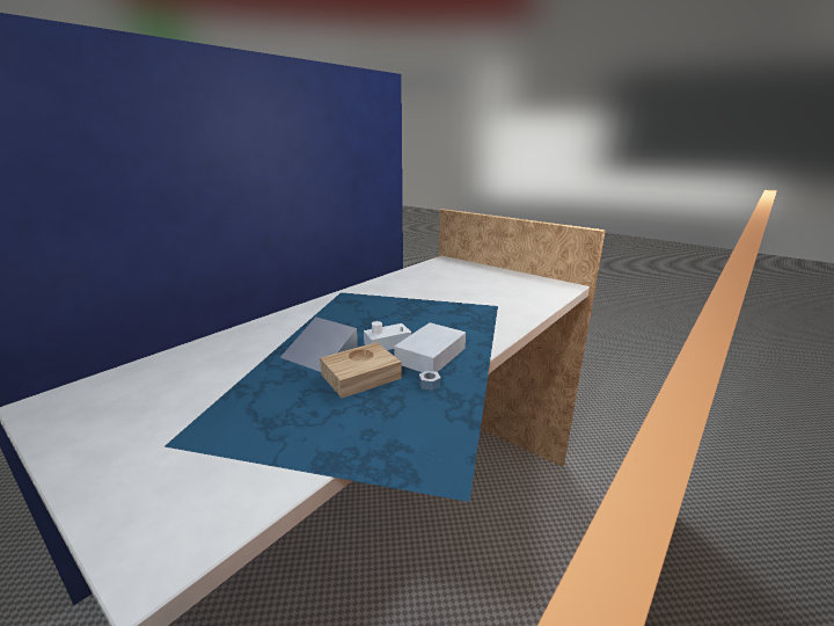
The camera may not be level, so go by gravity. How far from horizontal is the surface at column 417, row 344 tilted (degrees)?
0
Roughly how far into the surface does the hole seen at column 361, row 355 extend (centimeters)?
1.2
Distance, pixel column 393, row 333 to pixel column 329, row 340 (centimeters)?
12.3
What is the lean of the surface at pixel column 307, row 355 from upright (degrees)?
65
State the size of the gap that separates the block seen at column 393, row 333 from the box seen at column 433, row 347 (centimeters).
1.5
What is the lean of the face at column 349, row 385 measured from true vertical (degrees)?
0
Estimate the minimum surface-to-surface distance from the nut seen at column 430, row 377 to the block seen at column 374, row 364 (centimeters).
3.4
